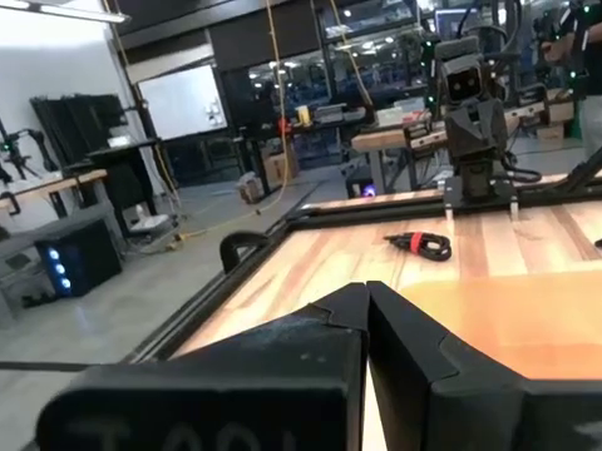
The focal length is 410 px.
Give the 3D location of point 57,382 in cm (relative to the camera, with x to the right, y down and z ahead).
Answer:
(-126.9, 82.2, 217.0)

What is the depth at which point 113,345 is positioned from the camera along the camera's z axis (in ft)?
7.998

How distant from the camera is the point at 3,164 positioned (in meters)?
3.487

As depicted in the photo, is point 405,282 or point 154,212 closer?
point 405,282

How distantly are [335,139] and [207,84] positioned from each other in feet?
5.244

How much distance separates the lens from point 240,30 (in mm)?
4513

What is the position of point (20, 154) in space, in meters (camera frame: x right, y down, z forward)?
(-2.428, -0.615, 3.653)

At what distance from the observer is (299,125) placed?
443.3 cm

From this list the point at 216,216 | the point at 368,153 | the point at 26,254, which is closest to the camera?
the point at 368,153

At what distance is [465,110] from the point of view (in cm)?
51.7

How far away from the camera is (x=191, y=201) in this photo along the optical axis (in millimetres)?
5534

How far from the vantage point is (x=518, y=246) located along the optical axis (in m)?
0.546

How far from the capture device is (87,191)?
12.785 ft

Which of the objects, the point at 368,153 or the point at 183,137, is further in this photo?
the point at 183,137

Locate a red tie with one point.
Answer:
[422, 242]

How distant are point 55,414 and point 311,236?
75.3cm

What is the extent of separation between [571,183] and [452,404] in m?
0.739

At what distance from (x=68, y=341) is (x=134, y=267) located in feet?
3.820
